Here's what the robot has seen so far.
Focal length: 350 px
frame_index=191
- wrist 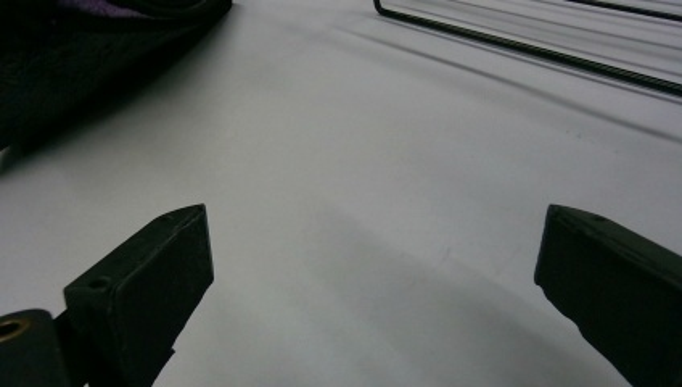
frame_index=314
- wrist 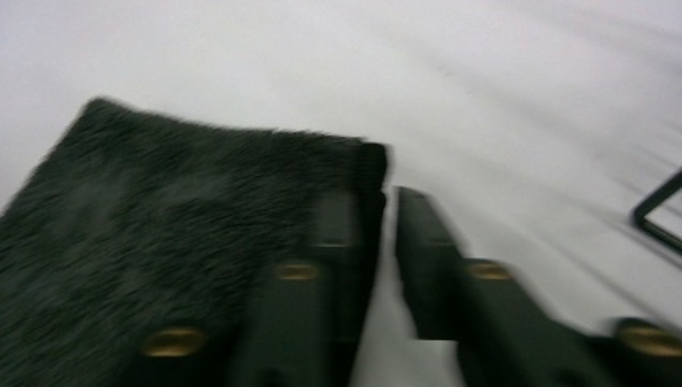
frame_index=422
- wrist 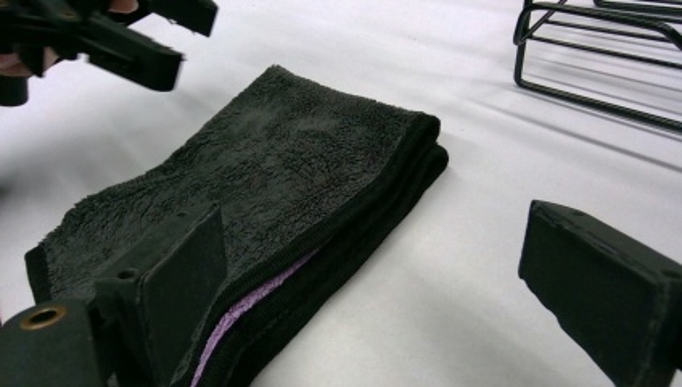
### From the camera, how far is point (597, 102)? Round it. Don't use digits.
nineteen centimetres

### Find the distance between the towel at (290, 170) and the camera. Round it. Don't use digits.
nineteen centimetres

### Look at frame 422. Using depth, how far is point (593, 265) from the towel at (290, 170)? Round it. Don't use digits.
fourteen centimetres

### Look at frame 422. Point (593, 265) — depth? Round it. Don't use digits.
seven centimetres

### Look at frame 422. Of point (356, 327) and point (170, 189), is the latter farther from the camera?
yes

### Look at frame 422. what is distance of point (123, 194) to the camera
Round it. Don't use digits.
twenty centimetres

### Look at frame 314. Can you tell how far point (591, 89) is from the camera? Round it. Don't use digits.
sixteen centimetres

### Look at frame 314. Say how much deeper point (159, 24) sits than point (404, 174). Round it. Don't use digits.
eight centimetres

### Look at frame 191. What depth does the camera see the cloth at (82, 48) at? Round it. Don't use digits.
nineteen centimetres

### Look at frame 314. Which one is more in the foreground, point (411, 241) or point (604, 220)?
point (411, 241)

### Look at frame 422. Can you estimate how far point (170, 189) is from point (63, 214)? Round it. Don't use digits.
eleven centimetres

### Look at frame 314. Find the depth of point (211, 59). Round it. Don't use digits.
twenty-one centimetres

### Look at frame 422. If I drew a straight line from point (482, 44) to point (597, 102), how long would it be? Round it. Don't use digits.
nine centimetres

